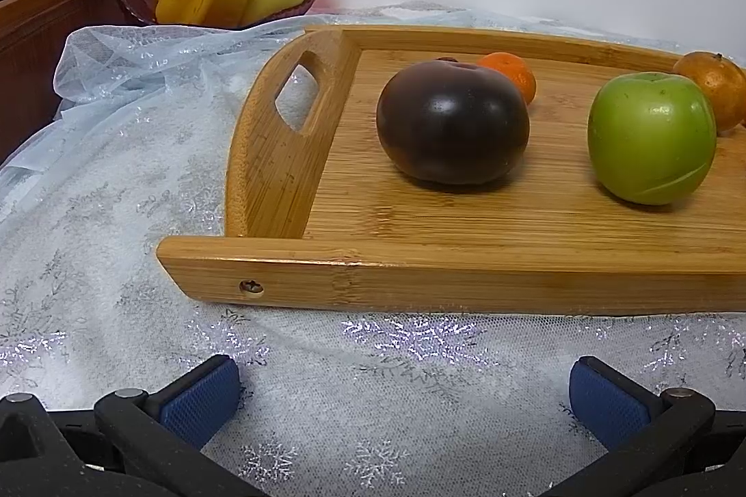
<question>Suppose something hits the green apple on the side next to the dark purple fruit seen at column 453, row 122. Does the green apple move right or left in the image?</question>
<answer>right</answer>
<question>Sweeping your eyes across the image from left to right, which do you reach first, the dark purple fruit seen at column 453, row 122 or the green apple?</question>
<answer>the dark purple fruit</answer>
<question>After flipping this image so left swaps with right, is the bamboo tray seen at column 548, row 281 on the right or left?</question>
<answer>left</answer>
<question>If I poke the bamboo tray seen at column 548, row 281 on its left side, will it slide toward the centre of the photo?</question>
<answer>no</answer>
